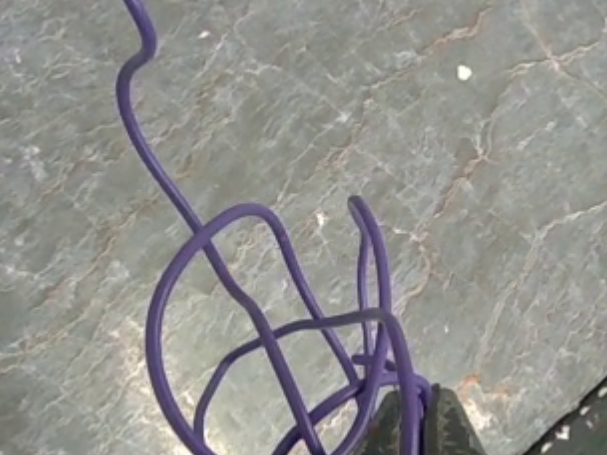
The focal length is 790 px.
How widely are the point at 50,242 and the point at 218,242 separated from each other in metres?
0.051

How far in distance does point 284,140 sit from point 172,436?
109 millimetres

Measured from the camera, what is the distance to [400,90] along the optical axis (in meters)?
0.314

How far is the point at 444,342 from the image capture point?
30.0 cm

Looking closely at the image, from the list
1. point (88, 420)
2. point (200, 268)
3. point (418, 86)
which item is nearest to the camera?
point (88, 420)

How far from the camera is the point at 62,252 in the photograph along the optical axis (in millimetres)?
245

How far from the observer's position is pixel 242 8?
0.952 ft

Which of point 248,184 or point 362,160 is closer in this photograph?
point 248,184

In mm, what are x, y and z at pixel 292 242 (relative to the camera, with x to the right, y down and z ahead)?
(-3, 6, 279)

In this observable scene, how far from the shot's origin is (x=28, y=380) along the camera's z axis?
23.4 cm

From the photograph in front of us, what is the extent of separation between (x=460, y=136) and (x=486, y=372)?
0.098m

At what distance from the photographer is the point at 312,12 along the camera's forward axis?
0.303 meters

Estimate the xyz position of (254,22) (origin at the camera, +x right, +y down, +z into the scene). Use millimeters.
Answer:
(-16, -72, 291)

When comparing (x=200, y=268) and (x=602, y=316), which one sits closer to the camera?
(x=200, y=268)

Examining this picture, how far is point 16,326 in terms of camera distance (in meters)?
0.235

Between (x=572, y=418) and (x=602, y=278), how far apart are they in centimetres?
6.8

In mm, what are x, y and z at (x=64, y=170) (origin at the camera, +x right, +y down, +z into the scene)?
(-70, -16, 251)

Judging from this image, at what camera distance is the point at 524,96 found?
1.134ft

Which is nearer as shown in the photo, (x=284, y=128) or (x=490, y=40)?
(x=284, y=128)

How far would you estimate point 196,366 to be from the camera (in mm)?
255

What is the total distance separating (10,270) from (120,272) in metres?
0.030

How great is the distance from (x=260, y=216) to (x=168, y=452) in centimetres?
8.2

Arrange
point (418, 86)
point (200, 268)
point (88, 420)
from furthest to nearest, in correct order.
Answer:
1. point (418, 86)
2. point (200, 268)
3. point (88, 420)
